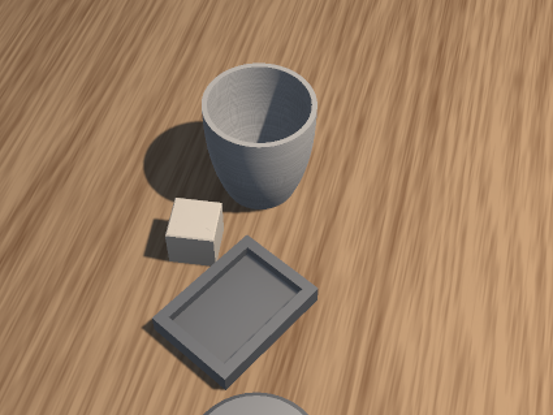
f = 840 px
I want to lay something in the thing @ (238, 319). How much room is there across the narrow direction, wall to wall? roughly 5.2 cm
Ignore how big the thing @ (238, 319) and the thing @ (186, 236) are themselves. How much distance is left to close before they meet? roughly 0.4 cm
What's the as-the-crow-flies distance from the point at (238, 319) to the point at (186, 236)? roughly 6.8 cm
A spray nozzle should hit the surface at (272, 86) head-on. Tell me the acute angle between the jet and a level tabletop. roughly 2 deg
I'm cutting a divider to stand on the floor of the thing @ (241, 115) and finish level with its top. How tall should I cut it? roughly 8.2 cm
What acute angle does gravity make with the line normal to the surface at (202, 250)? roughly 90 deg
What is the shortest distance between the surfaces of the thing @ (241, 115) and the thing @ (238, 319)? roughly 2.9 cm
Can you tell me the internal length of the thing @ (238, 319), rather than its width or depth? roughly 7.7 cm
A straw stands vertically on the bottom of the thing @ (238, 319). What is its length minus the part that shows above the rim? roughly 0.8 cm
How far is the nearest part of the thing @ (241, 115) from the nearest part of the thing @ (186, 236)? roughly 1.7 cm
